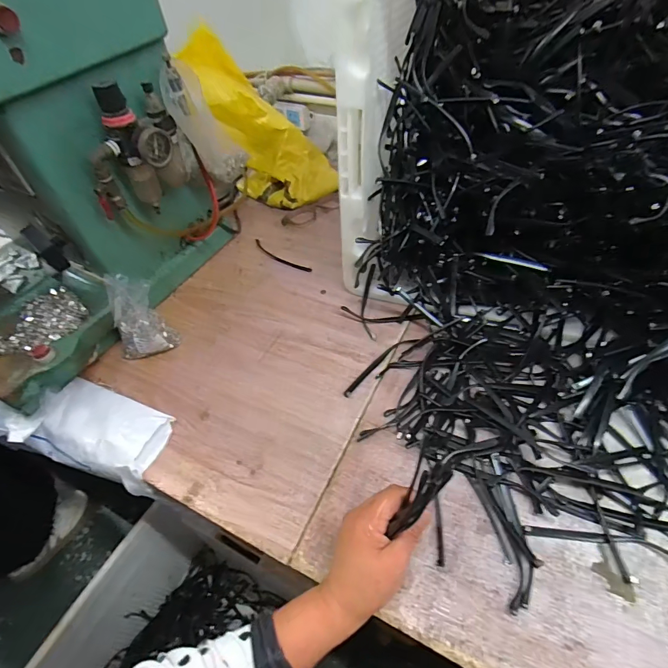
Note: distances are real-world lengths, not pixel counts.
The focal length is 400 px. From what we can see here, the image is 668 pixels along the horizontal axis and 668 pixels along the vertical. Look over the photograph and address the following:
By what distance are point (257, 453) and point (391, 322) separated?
0.844 feet

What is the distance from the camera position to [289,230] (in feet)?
2.459

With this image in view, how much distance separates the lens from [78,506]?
3.752 ft

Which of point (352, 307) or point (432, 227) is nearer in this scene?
point (432, 227)

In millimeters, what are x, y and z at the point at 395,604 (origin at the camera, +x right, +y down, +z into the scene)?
(56, 245, 364)

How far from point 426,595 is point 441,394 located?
0.213 m

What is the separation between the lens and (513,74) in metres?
0.440

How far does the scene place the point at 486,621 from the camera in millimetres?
353

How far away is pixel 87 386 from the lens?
54.9 cm

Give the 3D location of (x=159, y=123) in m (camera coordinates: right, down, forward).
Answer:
(-0.218, -0.264, 0.504)

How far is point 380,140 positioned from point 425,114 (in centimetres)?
6.0

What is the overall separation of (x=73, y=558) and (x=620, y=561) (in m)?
1.284

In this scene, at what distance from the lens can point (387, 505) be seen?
0.345 m

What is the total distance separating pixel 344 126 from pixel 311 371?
297 millimetres

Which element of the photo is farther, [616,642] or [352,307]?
[352,307]

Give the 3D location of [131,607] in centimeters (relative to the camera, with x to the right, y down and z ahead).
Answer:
(-44.5, 60.1, 88.5)

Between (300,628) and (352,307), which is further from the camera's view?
(352,307)

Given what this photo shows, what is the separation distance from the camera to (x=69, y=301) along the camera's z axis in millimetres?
576

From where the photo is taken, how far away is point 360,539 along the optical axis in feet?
1.104

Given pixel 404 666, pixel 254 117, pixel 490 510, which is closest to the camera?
pixel 490 510

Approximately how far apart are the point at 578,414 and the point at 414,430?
0.186m

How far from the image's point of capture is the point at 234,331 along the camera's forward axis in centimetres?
59.7

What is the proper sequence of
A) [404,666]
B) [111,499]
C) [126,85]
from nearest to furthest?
[126,85] → [404,666] → [111,499]
